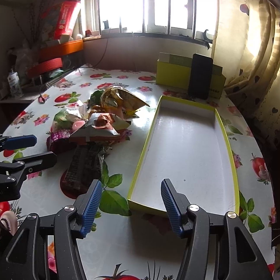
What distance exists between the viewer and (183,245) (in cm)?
12.7

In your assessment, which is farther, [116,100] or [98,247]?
[116,100]

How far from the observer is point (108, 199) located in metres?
0.17

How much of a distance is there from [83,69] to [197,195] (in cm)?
73.7

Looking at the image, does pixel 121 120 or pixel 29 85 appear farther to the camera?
pixel 29 85

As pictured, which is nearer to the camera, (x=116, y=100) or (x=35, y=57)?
(x=116, y=100)

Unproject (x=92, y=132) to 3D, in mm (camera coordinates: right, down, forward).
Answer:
(-73, -12, 199)

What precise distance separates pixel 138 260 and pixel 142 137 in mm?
216

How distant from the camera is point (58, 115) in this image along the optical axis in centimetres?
23.3

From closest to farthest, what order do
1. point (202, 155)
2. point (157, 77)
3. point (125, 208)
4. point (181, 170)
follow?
point (125, 208), point (181, 170), point (202, 155), point (157, 77)

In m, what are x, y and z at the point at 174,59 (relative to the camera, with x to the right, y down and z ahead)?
(0.130, -0.292, 0.413)

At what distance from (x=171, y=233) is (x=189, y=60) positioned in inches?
19.80

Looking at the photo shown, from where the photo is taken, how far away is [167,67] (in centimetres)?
44.3

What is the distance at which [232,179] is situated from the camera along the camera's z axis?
17.2cm

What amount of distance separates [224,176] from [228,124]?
202mm

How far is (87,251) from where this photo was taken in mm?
115

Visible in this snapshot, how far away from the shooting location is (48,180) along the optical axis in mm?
184

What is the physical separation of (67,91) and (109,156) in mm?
380

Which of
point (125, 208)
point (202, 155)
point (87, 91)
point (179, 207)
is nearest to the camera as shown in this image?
point (179, 207)

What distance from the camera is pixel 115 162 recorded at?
220mm

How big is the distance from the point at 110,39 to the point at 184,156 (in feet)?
2.63

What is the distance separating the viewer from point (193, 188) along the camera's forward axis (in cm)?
18.6

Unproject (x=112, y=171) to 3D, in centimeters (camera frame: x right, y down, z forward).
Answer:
(-4.3, 5.1, 20.7)
